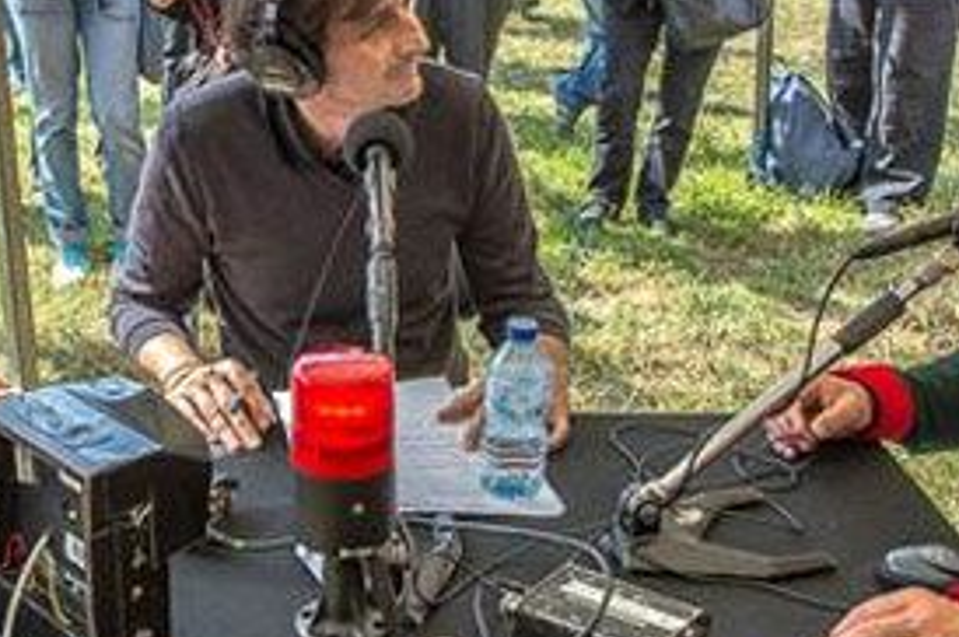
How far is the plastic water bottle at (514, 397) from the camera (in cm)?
216.0
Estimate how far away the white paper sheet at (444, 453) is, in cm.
212.7
